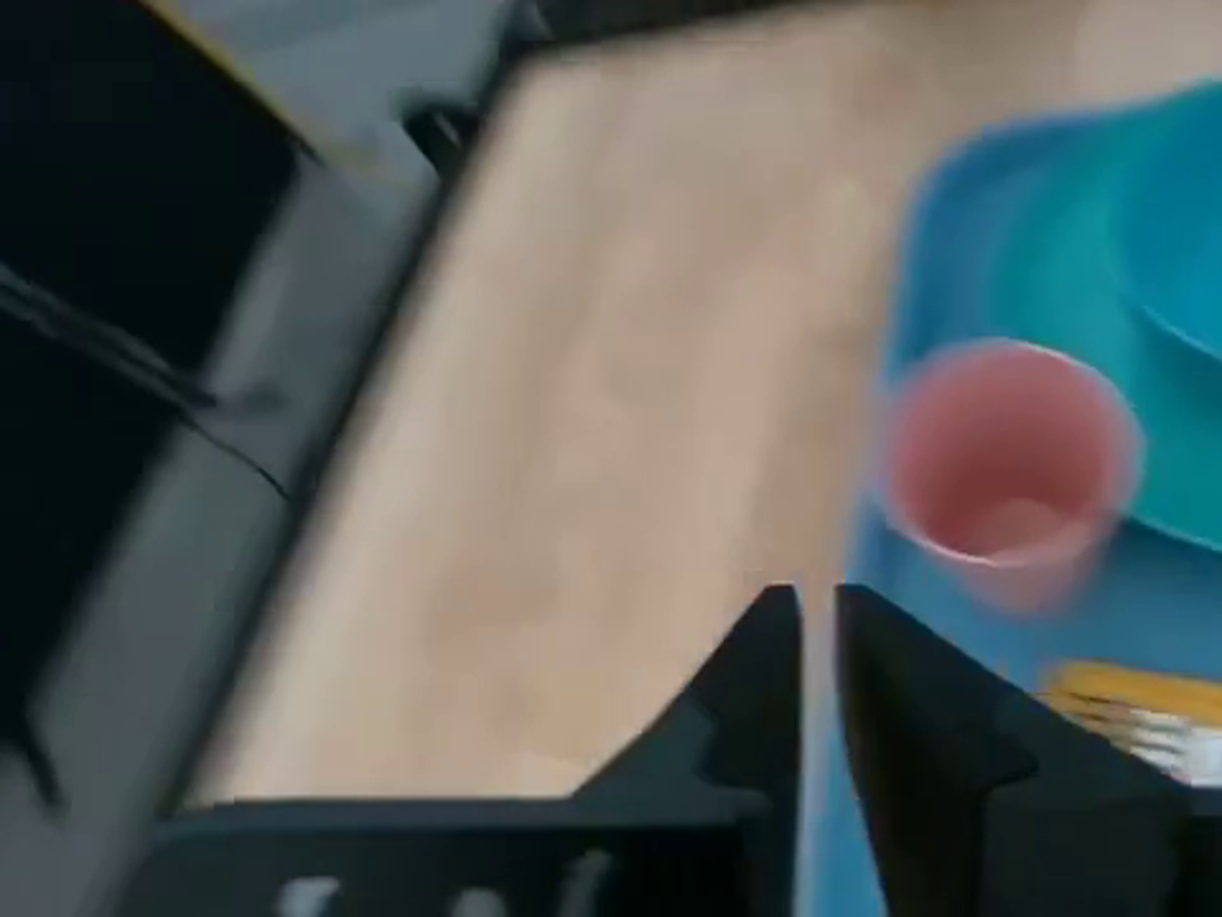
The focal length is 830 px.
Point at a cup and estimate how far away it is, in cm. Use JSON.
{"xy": [1014, 434], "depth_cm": 30.3}
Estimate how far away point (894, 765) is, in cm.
7.9
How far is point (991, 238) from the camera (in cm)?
42.9
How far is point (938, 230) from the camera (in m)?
0.445
